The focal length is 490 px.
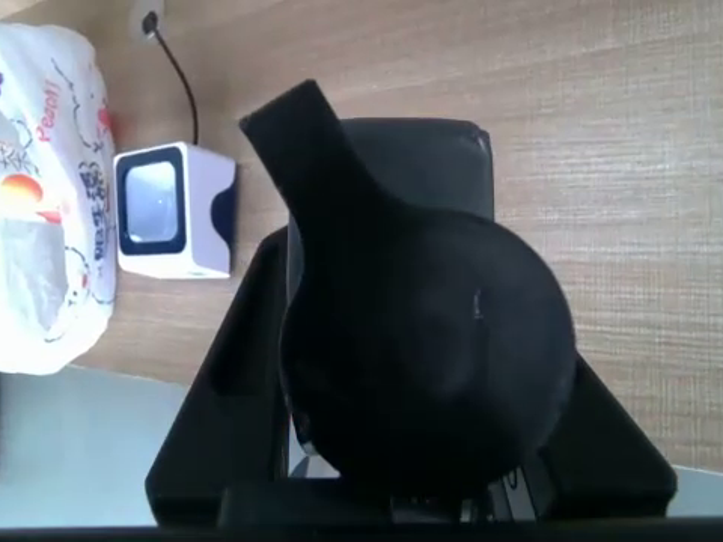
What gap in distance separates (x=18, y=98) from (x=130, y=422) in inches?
50.44

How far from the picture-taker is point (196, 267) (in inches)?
15.76

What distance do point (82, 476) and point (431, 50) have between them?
173.7 centimetres

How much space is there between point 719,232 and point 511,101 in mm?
153

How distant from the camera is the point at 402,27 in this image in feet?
1.302

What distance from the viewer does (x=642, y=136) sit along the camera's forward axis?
319mm

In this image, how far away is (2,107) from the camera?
0.440m

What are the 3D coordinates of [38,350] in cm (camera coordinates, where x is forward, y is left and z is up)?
(47.0, 32.5, -8.0)

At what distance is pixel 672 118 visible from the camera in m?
0.313

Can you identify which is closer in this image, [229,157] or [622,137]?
[622,137]

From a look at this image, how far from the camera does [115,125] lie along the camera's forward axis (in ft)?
1.785

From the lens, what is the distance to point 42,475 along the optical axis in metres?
1.632

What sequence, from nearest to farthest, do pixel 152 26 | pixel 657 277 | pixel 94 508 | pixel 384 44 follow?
pixel 657 277 → pixel 384 44 → pixel 152 26 → pixel 94 508

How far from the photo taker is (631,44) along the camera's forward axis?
0.327 m

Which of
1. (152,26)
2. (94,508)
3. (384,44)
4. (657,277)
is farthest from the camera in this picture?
(94,508)

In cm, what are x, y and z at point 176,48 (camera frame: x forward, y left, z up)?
(51.1, 19.8, 23.9)

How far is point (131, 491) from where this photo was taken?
145.0 centimetres

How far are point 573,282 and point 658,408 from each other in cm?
8.7

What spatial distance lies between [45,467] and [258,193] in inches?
68.24

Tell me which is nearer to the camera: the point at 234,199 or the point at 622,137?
the point at 622,137

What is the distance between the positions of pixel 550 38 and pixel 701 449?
277mm

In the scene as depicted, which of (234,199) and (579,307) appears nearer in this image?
(579,307)

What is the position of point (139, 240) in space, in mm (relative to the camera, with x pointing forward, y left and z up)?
(418, 195, 27)
